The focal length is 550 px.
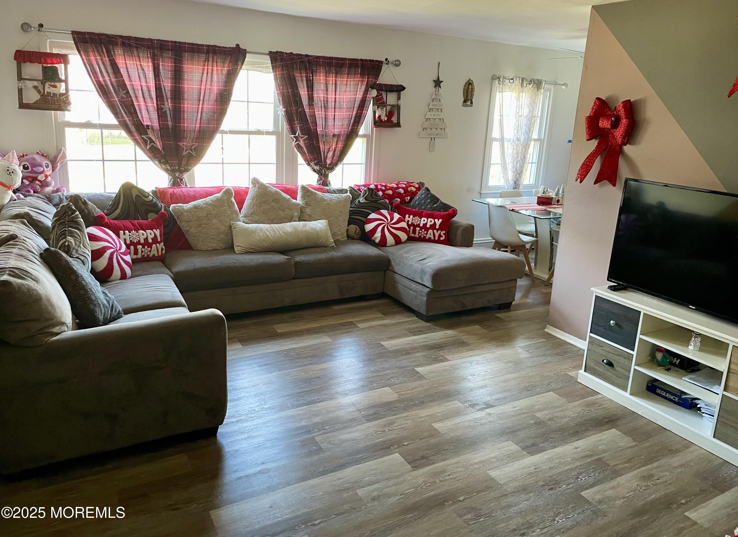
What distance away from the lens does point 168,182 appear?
473 centimetres

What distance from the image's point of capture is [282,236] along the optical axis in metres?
4.27

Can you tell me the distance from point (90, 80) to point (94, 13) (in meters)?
0.49

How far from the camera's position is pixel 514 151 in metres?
6.52

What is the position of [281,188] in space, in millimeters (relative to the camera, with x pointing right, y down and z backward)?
(-770, -696, -4781)

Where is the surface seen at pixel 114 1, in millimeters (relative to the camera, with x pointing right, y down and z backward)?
(-1955, -2051, -4195)

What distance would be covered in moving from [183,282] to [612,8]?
3.27 metres

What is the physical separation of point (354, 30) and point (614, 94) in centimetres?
269

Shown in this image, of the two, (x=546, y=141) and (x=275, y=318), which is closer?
(x=275, y=318)

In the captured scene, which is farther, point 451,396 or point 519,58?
point 519,58

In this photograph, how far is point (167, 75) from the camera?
4.43 meters

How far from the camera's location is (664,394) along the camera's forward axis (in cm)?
299

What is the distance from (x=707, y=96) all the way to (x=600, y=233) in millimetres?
1010

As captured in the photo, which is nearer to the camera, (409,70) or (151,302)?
(151,302)

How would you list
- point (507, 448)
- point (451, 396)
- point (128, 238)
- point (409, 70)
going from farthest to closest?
point (409, 70), point (128, 238), point (451, 396), point (507, 448)

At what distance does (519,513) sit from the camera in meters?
2.17

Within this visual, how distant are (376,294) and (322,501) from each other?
2.69 m

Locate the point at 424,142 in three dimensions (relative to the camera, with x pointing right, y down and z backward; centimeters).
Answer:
(61, -136, -591)

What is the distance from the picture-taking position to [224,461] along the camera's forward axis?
7.90 feet

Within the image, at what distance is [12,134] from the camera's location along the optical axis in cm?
410

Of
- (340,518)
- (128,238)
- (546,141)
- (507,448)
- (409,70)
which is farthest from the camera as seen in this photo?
(546,141)

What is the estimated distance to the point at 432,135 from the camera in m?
5.91

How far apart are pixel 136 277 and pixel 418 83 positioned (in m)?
3.54
